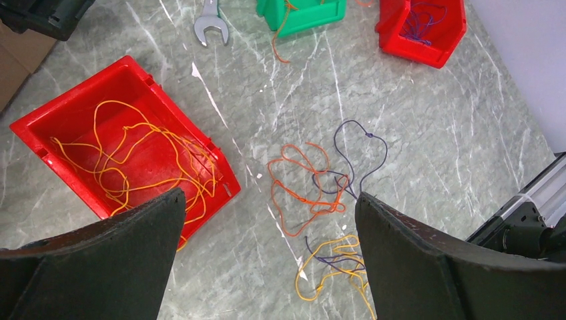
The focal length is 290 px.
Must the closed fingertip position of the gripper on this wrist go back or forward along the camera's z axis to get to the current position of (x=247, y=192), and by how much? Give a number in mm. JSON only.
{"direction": "forward", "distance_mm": 227}

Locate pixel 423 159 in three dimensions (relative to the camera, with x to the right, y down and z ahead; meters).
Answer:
(0.237, -0.005, 0.481)

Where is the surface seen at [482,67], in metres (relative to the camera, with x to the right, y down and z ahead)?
(0.407, -0.192, 0.577)

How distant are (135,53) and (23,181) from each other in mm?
191

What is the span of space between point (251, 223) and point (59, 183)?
0.220 m

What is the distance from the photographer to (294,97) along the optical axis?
425mm

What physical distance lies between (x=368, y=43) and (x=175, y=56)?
0.316 meters

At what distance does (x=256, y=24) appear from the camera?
42.7cm

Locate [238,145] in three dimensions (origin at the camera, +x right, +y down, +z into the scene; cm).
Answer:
(-5.8, -2.2, 38.4)

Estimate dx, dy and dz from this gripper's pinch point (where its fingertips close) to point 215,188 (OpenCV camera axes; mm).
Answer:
(-67, 12, 171)

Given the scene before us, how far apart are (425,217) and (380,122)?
0.170m

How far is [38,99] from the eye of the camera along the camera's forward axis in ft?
1.049

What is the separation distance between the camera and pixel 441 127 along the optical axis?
1.667 ft

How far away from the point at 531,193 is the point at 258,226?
0.544 meters

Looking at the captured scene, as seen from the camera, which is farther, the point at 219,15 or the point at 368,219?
the point at 219,15

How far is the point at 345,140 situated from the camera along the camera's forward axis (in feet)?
1.440

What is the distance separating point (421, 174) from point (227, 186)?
328 millimetres

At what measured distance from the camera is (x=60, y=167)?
0.248 metres

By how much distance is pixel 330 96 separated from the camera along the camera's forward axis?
44.6cm

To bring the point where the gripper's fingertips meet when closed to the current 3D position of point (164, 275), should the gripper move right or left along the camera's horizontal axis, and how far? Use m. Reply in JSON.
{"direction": "left", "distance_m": 0.044}

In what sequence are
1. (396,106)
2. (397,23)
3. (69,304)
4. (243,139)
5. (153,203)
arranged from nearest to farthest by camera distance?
1. (69,304)
2. (153,203)
3. (243,139)
4. (397,23)
5. (396,106)

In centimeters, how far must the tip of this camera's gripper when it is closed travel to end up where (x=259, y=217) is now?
23.4

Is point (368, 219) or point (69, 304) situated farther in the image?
point (368, 219)

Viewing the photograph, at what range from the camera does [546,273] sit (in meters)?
0.043

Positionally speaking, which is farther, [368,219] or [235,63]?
[235,63]

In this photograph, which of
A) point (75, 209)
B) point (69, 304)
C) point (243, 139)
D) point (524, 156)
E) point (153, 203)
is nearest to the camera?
point (69, 304)

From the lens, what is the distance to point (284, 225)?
38.3 cm
